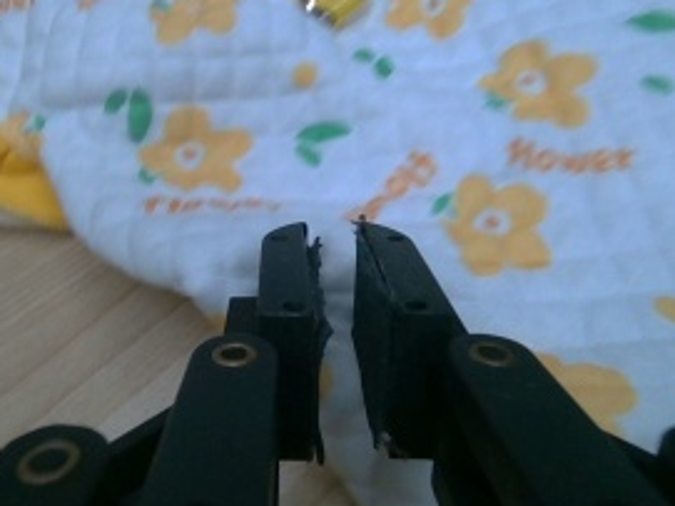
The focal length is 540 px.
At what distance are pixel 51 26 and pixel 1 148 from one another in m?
0.042

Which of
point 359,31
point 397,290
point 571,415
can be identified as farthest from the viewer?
point 359,31

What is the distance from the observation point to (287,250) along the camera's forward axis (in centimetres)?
9.4

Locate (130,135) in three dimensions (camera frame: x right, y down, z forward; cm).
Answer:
(-5.5, -3.1, 13.7)

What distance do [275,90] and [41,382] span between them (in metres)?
0.097

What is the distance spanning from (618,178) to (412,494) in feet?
0.294

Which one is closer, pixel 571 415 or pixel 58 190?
pixel 571 415

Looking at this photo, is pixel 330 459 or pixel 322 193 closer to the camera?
pixel 330 459

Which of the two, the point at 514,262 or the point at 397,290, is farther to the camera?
the point at 514,262

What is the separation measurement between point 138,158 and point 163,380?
5.6cm

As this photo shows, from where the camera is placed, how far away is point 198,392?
2.47 inches

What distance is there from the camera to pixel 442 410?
0.077m

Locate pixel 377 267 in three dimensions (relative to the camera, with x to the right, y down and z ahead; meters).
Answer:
(0.006, 0.002, 0.089)

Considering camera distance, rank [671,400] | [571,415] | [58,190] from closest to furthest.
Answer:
[571,415] → [671,400] → [58,190]

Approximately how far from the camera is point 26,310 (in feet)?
0.435

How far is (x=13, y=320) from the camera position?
13.1 centimetres

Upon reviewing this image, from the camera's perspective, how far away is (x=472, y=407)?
6.6cm

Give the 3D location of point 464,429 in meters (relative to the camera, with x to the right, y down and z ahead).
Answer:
(0.015, 0.021, 0.068)

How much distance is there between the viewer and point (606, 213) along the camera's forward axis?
0.130 meters

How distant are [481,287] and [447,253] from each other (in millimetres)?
11

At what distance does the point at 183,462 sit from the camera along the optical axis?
0.173 feet

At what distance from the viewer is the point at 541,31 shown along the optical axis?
169 millimetres
